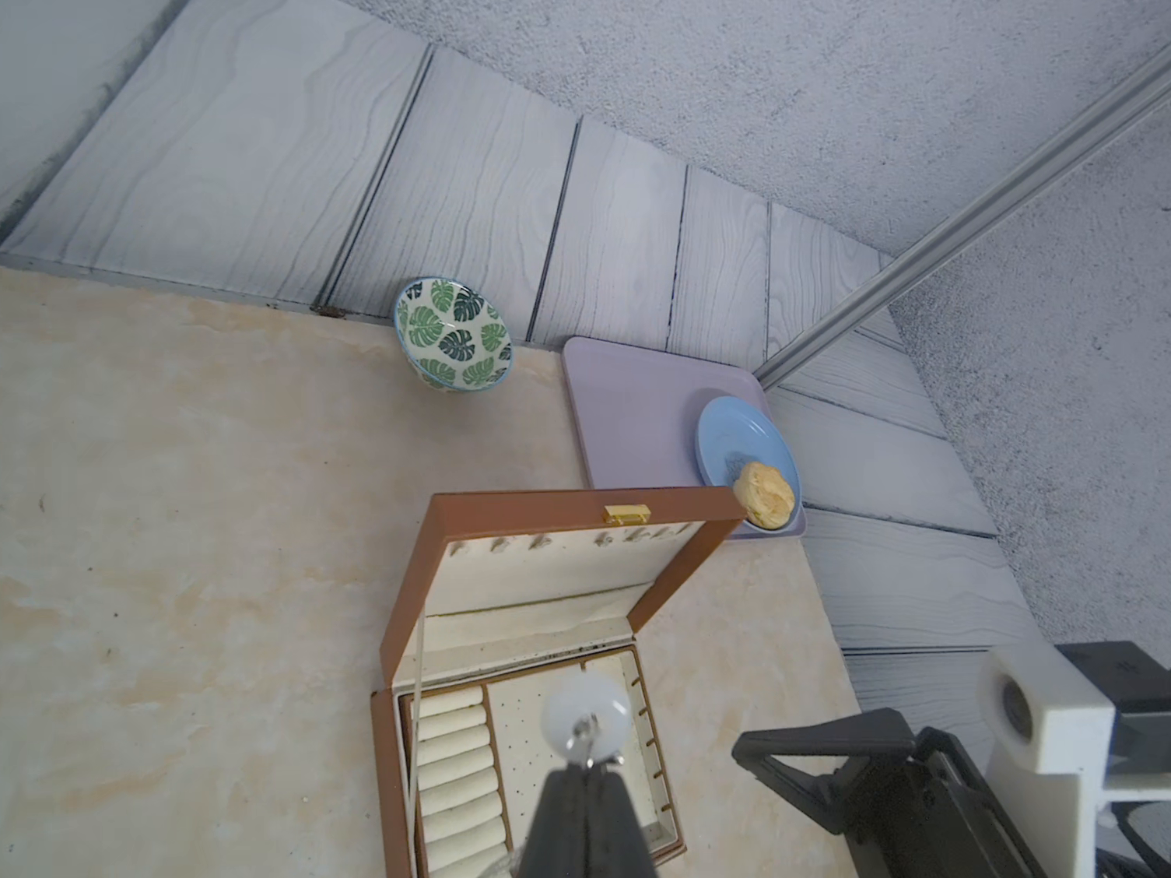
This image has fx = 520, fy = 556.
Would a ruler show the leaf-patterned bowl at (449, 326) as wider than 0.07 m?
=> Yes
